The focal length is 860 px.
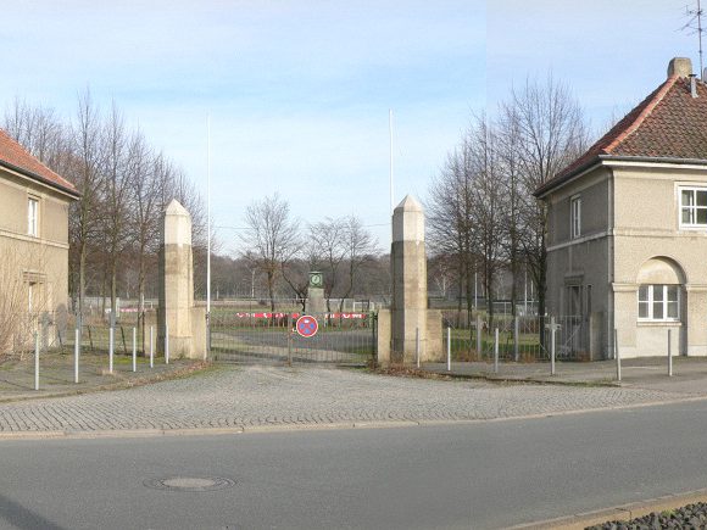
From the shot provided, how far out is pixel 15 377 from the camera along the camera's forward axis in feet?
59.4

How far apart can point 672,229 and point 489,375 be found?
890 centimetres

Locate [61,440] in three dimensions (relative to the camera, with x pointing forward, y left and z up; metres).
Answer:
(10.81, 3.72, -2.24)

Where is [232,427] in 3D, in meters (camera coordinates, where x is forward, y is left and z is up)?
(11.97, 1.70, -2.27)

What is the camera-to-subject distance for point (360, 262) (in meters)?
69.9

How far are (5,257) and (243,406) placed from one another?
9.55 m

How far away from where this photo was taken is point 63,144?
46269 mm

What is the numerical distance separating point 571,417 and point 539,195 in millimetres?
19875

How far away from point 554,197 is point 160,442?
23781 mm

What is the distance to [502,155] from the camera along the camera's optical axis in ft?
132

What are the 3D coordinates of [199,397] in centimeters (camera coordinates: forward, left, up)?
(1605, 290, -250)

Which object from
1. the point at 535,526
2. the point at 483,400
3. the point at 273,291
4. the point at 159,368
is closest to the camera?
the point at 535,526

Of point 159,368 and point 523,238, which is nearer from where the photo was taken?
point 159,368

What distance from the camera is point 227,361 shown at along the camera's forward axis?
25225mm

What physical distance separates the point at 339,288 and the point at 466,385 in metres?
60.9

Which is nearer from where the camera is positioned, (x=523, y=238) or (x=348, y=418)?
(x=348, y=418)

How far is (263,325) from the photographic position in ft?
87.0

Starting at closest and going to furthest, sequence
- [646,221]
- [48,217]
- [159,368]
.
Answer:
1. [159,368]
2. [646,221]
3. [48,217]

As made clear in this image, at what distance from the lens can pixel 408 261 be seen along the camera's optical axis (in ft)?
77.5

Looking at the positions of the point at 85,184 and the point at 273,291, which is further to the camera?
the point at 273,291

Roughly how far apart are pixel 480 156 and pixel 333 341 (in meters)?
15.7

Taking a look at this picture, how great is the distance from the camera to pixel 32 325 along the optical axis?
21.1m

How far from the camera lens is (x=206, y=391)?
17.2 m
